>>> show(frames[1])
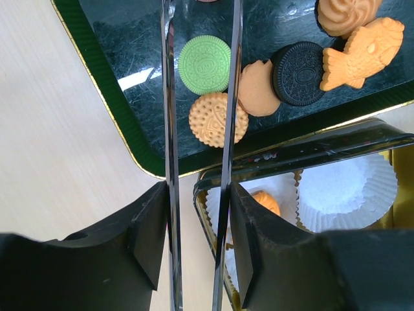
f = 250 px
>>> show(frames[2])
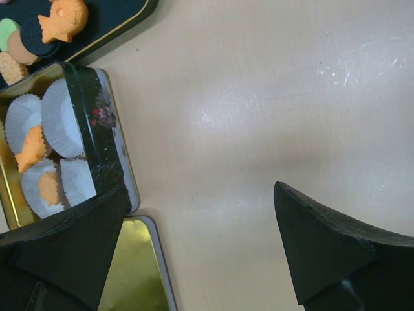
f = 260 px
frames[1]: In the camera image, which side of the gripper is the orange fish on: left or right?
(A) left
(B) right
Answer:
(B) right
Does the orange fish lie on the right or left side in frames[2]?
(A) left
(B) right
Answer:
(A) left
